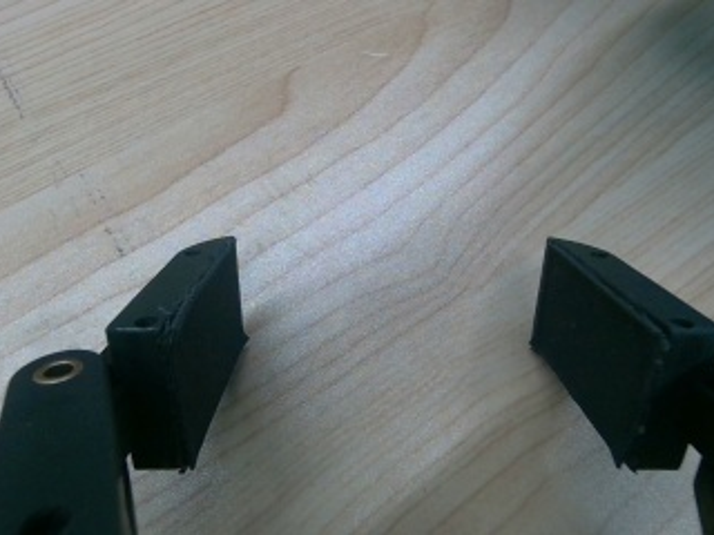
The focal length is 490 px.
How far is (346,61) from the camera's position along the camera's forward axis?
5.93 inches

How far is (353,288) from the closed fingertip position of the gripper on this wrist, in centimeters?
1.0

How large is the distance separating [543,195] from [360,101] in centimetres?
5.9

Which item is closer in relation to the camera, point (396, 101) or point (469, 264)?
point (469, 264)

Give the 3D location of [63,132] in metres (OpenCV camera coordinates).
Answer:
(-0.084, -0.039, 0.137)

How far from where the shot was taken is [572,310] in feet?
0.270

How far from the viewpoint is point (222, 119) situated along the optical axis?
139 millimetres

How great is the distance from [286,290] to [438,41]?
0.321ft

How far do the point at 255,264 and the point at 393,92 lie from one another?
68 millimetres

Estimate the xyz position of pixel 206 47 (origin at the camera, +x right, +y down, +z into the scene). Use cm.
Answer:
(-4.8, -7.0, 15.3)

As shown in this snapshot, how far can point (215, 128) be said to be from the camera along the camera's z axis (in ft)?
0.451

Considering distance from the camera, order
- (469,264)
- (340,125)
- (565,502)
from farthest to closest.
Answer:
1. (340,125)
2. (469,264)
3. (565,502)

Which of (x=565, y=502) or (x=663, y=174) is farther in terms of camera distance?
(x=663, y=174)

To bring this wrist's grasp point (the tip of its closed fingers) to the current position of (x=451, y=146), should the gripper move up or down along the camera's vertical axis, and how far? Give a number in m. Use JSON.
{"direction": "up", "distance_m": 0.041}

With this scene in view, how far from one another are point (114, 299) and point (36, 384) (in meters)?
0.053

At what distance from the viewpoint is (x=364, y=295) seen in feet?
0.373

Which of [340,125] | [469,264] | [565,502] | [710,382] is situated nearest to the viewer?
[710,382]

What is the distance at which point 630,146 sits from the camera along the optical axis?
13.6 cm

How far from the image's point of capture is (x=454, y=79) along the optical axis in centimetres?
14.7

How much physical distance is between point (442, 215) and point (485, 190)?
0.046 ft

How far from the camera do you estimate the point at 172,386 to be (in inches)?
2.67

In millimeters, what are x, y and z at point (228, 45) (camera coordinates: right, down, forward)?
(-41, -71, 154)

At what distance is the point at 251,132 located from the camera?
137 mm

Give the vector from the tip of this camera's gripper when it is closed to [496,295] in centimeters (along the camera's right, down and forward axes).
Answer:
(2.4, -0.1, 0.0)

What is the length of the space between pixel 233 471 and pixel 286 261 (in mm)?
48

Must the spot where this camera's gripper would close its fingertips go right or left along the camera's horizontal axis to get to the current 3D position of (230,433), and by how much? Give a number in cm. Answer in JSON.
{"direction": "left", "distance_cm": 3.5}
